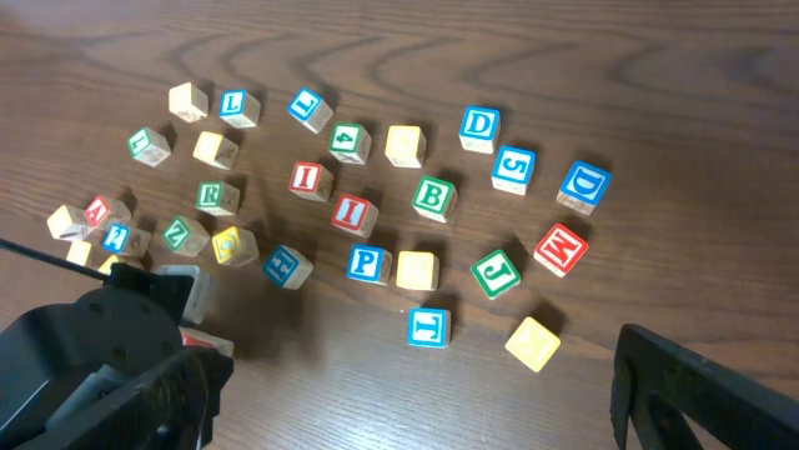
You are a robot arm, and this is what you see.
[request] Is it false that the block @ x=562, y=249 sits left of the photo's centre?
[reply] yes
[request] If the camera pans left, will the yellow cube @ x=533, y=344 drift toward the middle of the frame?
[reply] no
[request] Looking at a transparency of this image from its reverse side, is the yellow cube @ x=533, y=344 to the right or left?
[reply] left
